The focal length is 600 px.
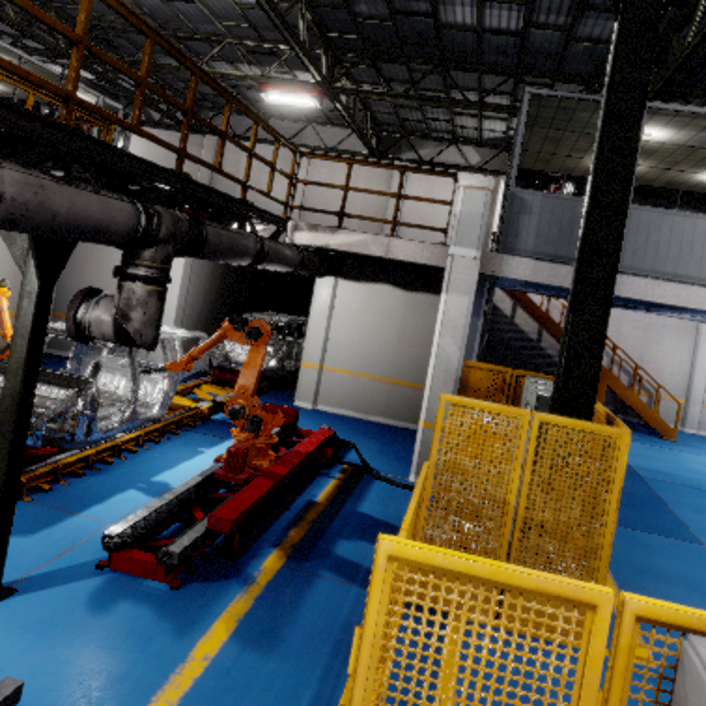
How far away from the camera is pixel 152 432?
35.7 feet

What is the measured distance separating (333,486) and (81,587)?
173 inches

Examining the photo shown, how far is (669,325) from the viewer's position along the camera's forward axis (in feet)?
67.8

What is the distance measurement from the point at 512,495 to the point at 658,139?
28.5 feet

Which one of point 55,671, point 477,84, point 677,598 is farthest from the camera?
point 477,84

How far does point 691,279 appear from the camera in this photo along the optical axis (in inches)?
382

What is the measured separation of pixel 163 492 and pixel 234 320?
253 centimetres

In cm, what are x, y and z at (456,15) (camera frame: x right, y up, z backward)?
(220, 716, -1178)

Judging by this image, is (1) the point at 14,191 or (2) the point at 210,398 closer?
(1) the point at 14,191

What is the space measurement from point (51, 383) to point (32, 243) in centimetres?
376

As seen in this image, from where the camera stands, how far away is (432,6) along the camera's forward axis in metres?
11.4

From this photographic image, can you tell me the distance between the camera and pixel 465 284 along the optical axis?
1015 centimetres

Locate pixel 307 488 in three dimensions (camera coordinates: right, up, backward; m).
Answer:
(-0.68, -2.02, -9.62)

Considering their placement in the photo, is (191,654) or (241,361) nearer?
(191,654)

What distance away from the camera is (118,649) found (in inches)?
211

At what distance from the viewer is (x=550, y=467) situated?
22.9 feet

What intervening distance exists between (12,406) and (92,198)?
77.1 inches

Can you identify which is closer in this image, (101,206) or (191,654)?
(101,206)

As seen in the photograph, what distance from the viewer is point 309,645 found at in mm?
5766

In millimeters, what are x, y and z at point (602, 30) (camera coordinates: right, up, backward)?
(5099, 6593, -11217)

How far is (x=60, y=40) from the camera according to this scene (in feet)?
52.4

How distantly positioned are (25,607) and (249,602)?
1.94 meters

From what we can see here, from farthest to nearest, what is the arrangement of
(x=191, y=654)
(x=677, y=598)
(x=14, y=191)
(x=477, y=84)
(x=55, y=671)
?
1. (x=477, y=84)
2. (x=677, y=598)
3. (x=191, y=654)
4. (x=55, y=671)
5. (x=14, y=191)
